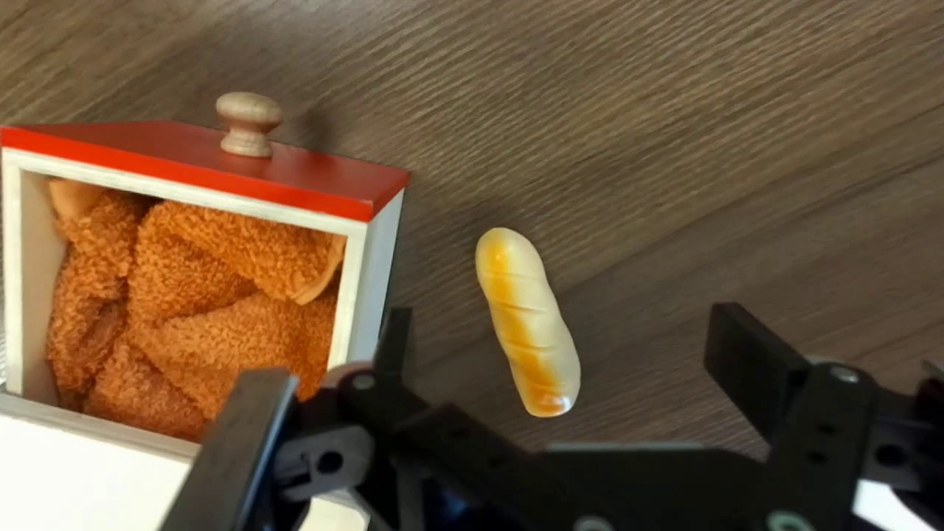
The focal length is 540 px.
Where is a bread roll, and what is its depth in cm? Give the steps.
Location: (532, 332)
Opposite edges: (492, 228), (563, 412)
Span in pixels = √((563 - 492)² + (412 - 228)²) = 197 px
True span ≈ 9.8 cm
Distance from the camera = focal length · true span / span in pixels = 540 · 9.8 / 197 = 26.9 cm
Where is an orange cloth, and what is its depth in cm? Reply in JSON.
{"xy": [224, 296], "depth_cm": 20.5}
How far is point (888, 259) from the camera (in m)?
0.250
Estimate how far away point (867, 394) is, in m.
0.110
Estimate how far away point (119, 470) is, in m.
0.178
